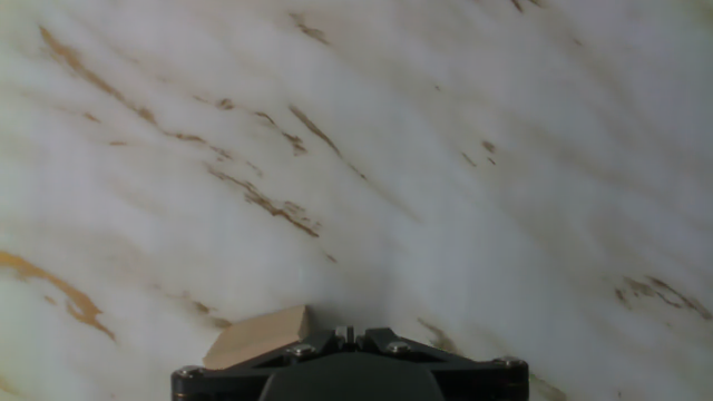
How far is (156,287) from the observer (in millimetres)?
334

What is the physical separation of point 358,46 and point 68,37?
18.4cm

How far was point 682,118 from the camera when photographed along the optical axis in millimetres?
334

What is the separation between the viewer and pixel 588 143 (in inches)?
13.14

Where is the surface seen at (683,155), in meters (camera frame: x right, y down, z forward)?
(0.215, -0.027, 0.336)

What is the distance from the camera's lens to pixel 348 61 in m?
0.33

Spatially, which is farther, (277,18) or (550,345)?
(550,345)

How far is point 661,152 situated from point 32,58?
1.353 feet

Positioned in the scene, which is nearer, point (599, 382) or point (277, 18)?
point (277, 18)

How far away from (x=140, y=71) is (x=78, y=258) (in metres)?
0.13

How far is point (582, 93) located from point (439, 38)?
0.10 meters

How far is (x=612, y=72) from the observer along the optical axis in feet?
1.09

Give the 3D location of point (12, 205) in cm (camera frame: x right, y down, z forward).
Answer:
(-22.5, 0.6, 32.8)

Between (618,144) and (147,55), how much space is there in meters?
0.31

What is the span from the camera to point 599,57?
330mm

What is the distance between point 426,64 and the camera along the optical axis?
0.33m

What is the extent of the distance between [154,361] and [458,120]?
25.8 cm

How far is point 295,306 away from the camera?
0.34 meters

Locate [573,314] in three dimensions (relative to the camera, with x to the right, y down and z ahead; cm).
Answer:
(14.4, 8.0, 34.3)

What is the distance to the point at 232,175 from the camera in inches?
12.99

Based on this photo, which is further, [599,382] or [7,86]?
[599,382]
